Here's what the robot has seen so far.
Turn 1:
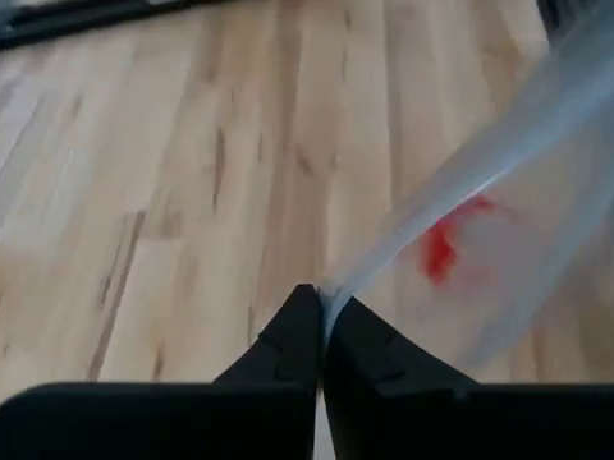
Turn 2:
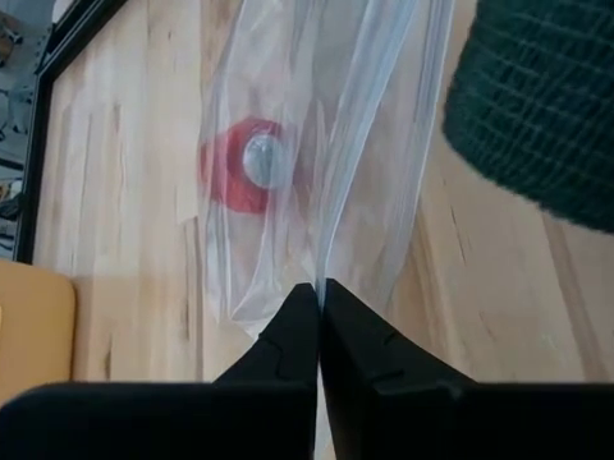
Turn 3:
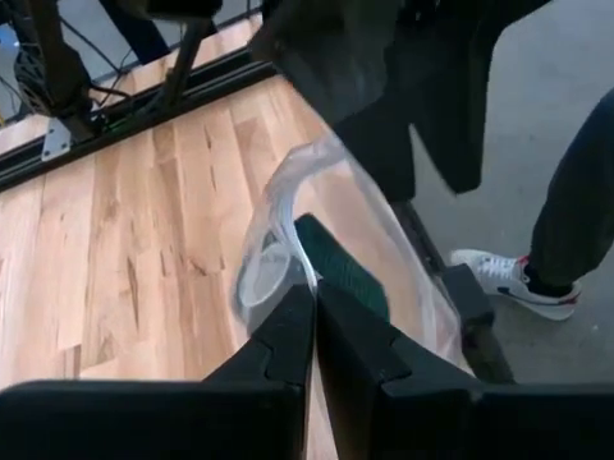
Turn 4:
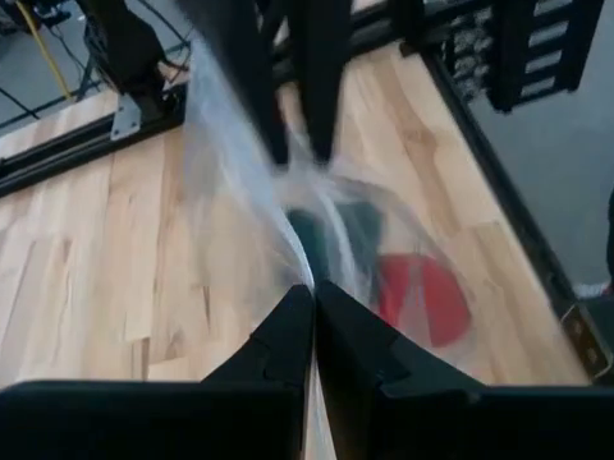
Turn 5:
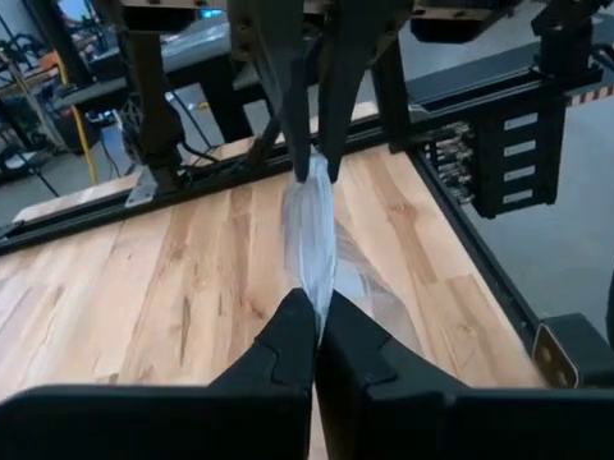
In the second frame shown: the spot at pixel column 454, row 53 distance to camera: 8.8 inches.
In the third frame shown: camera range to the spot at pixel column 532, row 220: 52.3 inches.
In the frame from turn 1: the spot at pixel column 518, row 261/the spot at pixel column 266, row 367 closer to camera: The spot at pixel column 266, row 367.
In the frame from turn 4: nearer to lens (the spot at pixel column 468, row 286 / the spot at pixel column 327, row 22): The spot at pixel column 327, row 22.
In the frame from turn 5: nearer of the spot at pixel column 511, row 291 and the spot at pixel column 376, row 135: The spot at pixel column 511, row 291.
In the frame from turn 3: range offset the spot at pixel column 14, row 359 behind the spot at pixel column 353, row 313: 14.6 inches.
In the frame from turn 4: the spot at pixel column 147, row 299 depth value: 18.2 inches.
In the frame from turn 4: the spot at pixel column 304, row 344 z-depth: 2.8 inches.
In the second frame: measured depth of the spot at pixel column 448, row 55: 8.8 inches.
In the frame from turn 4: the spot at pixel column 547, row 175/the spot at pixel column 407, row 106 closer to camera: The spot at pixel column 407, row 106.
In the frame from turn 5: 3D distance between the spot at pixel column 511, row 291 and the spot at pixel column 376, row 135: 13.6 inches.
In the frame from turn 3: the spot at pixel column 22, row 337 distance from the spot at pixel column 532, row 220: 53.4 inches.
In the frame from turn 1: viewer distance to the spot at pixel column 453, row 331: 11.1 inches.
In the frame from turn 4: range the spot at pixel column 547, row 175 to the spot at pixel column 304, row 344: 59.3 inches.
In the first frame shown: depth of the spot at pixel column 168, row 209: 15.2 inches.
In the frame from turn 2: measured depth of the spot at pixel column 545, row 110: 2.5 inches.
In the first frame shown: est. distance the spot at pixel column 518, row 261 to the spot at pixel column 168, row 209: 11.6 inches.
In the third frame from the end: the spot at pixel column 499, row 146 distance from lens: 60.1 inches.
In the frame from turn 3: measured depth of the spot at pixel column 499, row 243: 51.5 inches.
